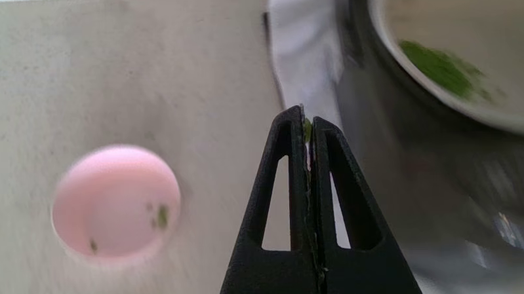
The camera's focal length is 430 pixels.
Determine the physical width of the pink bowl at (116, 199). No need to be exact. 124 mm
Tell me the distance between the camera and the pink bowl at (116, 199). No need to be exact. 443 mm
